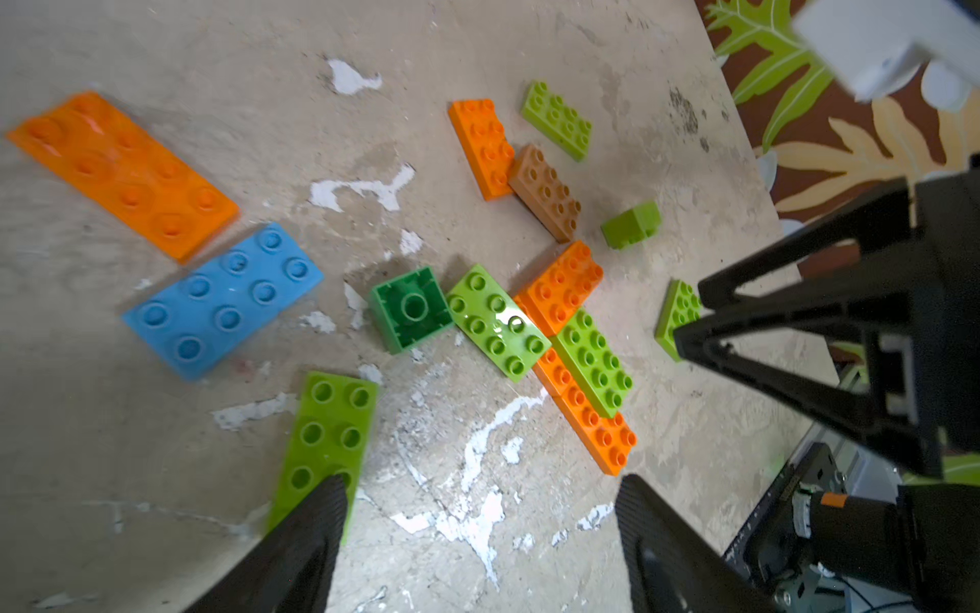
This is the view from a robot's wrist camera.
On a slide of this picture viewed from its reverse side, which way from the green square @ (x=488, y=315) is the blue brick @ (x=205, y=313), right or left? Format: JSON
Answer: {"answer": "right"}
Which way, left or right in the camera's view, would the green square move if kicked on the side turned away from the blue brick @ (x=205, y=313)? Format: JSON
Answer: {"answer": "left"}
